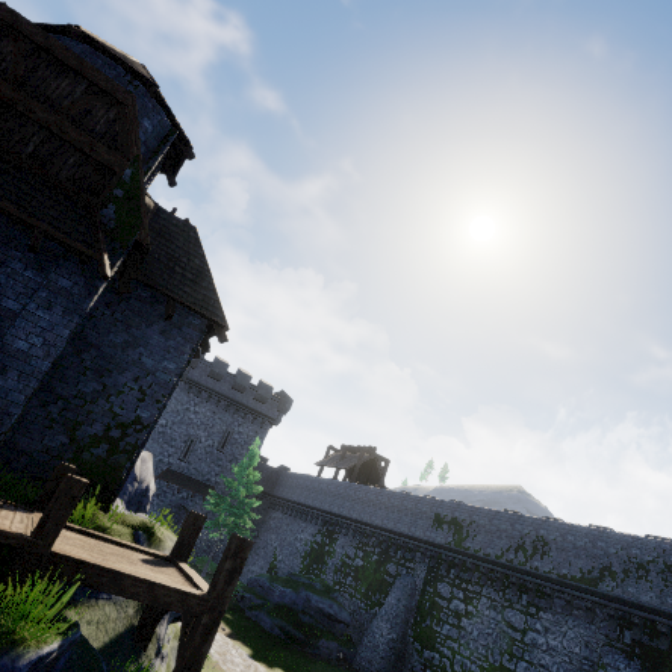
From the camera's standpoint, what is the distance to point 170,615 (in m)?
12.0

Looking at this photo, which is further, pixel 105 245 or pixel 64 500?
pixel 105 245

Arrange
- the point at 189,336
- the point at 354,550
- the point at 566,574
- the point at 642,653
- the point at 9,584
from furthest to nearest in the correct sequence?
the point at 354,550, the point at 566,574, the point at 642,653, the point at 189,336, the point at 9,584

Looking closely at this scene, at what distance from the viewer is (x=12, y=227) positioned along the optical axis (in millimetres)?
10195

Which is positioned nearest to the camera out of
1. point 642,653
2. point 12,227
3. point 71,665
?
point 71,665

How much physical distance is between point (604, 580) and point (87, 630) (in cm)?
1983

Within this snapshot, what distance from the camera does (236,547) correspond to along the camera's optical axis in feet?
28.9

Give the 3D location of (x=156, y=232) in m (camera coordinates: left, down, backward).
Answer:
(5.57, -3.26, -15.38)

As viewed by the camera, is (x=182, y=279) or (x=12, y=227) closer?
(x=12, y=227)

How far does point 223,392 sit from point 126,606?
36822 mm

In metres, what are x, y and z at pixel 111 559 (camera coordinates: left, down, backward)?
(3.98, 3.98, -8.97)

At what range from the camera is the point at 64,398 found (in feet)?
42.1

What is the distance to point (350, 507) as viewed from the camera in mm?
37904

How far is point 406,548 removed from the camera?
103ft

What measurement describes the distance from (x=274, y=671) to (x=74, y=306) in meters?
19.1

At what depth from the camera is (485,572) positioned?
83.4 ft

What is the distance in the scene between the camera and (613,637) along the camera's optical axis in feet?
63.5

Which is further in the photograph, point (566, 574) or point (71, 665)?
point (566, 574)

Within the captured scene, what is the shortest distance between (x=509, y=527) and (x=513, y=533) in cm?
44

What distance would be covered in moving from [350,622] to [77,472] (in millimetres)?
23575

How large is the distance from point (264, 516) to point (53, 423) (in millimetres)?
40949

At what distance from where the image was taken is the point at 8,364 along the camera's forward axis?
978cm

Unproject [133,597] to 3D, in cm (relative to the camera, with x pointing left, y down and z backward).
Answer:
(316, 411, -793)
